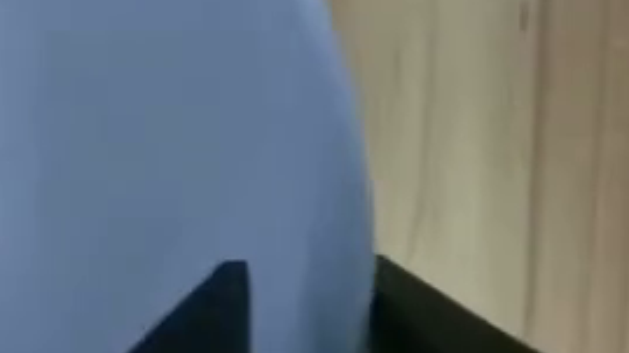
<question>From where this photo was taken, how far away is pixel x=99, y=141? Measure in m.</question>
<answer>0.149 m</answer>
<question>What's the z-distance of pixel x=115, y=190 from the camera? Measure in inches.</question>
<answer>5.9 in</answer>
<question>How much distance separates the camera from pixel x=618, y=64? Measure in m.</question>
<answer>0.157 m</answer>
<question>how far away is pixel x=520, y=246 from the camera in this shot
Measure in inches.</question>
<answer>6.6 in</answer>
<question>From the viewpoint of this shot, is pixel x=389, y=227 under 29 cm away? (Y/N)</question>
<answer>Y</answer>
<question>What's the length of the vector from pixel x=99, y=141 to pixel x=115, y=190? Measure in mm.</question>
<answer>10 mm</answer>
